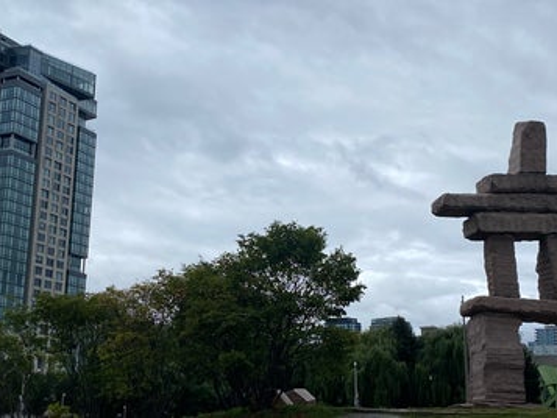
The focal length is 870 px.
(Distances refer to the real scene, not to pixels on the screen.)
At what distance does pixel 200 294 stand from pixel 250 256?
2.35 meters

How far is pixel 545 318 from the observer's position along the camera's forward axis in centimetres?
2581

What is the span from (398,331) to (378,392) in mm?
6270

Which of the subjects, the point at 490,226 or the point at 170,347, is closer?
the point at 490,226

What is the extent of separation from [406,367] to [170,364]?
46.8 ft

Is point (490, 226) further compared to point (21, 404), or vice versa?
point (21, 404)

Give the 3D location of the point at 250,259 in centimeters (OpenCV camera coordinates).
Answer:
(-102, 186, 3173)

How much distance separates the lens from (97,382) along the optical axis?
3950cm

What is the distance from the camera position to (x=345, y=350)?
104 ft

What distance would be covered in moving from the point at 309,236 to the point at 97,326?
1290cm

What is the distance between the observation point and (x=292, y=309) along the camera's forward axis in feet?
100

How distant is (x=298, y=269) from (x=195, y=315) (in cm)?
411

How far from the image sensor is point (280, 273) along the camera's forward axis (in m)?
31.7

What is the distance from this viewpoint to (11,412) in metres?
47.9

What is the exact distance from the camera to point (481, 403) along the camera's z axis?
24618mm

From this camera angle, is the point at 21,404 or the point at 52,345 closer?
the point at 52,345

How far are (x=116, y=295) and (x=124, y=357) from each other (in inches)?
137

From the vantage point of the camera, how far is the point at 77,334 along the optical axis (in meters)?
39.6

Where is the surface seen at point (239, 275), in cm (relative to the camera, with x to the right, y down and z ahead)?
(-142, 243, 3173)

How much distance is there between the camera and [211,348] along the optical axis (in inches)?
1254

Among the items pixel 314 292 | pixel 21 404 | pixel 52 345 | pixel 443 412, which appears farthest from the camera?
pixel 21 404

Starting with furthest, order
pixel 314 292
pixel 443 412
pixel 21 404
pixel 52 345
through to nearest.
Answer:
pixel 21 404, pixel 52 345, pixel 314 292, pixel 443 412

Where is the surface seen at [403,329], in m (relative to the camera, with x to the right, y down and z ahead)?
(7.21, 6.99, 50.03)
